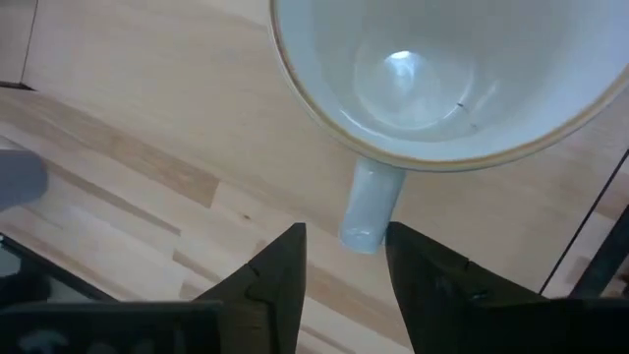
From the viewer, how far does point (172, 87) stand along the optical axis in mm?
229

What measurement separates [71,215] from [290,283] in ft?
1.66

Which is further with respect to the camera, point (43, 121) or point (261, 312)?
point (43, 121)

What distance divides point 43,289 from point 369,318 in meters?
0.48

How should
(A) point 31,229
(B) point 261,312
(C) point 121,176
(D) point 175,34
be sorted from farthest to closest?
(A) point 31,229 > (C) point 121,176 > (D) point 175,34 > (B) point 261,312

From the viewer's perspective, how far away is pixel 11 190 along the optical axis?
407mm

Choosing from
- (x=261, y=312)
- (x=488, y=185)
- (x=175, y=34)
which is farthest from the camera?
(x=175, y=34)

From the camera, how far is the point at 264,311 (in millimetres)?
56

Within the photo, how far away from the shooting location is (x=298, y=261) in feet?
0.27

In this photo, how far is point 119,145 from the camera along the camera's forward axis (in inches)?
16.37

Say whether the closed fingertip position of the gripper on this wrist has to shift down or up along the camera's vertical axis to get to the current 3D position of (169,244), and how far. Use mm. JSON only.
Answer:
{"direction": "down", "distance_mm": 68}

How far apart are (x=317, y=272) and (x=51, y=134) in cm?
41.2

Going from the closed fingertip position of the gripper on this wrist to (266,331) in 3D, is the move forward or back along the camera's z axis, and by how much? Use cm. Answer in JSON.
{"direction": "back", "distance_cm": 5.3}

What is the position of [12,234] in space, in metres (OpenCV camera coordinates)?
(-0.455, 0.083, 0.474)

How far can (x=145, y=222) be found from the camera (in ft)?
1.39

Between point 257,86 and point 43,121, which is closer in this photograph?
point 257,86

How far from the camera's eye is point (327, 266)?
0.38 m

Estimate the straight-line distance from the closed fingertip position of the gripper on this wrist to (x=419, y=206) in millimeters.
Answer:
116

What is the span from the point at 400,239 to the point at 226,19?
201 mm

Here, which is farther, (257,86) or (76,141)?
(76,141)

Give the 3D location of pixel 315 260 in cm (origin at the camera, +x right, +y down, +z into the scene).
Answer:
(0.1, 9.6, 37.9)

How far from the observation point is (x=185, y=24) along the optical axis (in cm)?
22.3

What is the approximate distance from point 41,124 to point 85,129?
75mm

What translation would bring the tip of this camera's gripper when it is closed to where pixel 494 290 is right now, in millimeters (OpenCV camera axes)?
(23, 3, -49)

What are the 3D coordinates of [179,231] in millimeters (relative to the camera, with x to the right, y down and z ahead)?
(-177, 69, 414)

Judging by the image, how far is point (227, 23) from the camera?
8.65 inches

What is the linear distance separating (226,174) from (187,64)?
0.272ft
